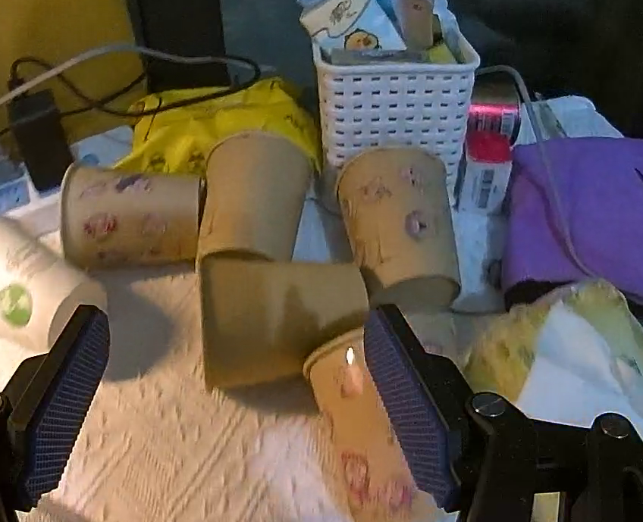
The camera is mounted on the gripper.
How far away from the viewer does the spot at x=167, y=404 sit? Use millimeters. 232 mm.
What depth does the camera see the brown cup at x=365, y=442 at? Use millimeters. 170 mm.
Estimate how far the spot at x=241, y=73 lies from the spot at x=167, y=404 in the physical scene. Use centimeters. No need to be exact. 26 cm.
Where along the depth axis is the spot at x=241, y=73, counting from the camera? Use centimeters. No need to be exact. 35 cm.
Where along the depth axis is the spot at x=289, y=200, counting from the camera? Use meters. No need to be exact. 0.26 m.
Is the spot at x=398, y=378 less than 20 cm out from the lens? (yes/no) Yes.
